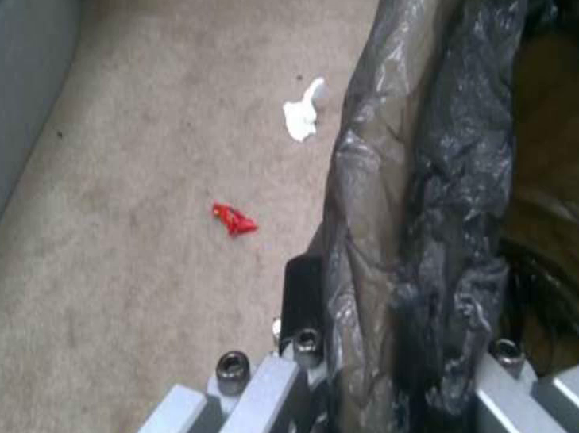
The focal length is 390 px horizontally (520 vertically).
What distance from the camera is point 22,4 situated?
0.737 meters

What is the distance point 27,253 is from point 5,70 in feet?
0.783

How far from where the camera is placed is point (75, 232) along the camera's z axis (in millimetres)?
693

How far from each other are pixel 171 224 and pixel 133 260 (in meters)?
0.078

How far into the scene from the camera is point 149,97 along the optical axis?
34.57 inches

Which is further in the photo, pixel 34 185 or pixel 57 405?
pixel 34 185

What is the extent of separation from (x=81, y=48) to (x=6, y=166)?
14.00 inches

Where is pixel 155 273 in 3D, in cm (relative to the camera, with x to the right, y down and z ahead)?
(-21.8, 7.0, 64.6)

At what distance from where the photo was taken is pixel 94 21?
1030 mm

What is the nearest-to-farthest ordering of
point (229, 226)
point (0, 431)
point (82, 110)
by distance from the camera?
1. point (0, 431)
2. point (229, 226)
3. point (82, 110)

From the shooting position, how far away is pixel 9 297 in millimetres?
625

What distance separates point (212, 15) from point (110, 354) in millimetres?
724

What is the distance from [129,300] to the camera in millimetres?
621

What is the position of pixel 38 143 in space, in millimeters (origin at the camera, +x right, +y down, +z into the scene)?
(-499, -108, 802)

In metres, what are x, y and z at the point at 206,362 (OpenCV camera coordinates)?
(-0.118, 0.158, 0.561)

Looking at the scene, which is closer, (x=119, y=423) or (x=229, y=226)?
(x=119, y=423)

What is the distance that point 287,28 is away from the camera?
1006 millimetres

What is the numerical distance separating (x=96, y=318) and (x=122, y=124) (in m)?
0.352

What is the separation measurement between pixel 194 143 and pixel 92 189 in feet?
0.646

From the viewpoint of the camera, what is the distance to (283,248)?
660mm

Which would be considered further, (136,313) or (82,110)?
(82,110)

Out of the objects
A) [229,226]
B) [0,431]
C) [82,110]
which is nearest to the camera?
[0,431]

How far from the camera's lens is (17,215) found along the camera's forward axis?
0.711 meters
